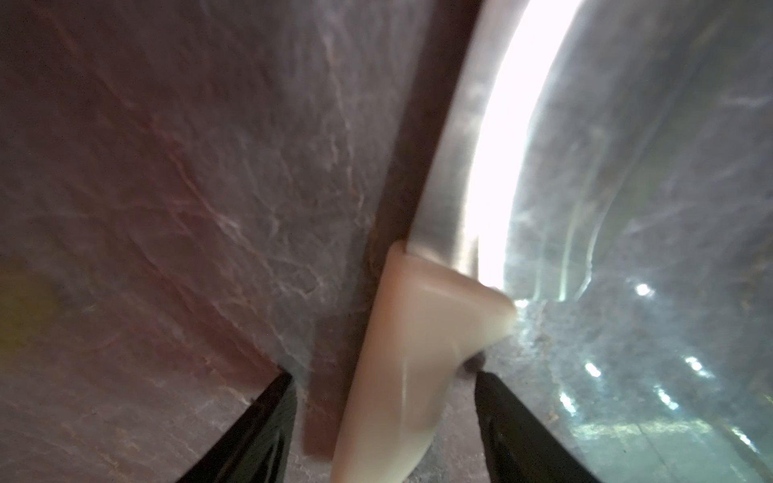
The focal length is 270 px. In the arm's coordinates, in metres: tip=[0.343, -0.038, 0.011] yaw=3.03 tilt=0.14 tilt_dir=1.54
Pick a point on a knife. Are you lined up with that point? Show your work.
Knife: at (530, 202)
Going straight down, the gripper lands at: (383, 378)
Gap right in the picture ≈ 0.034 m
Gap up in the picture ≈ 0.066 m
Picture right, in the arm's axes = (cos(yaw), sin(yaw)) = (cos(3.03), sin(3.03)) = (-0.994, 0.111)
Picture up, in the arm's axes = (-sin(yaw), cos(yaw)) = (-0.111, -0.994)
Move = gap right × picture right + gap up × picture up = 0.034 × (-0.994, 0.111) + 0.066 × (-0.111, -0.994) = (-0.041, -0.062) m
Goal = tip + move = (0.343, -0.038) + (-0.041, -0.062) = (0.302, -0.100) m
Length of the move = √((-0.041)² + (-0.062)²) = 0.074 m
Lined up (within 0.02 m)? 0.074 ≥ 0.02, so no
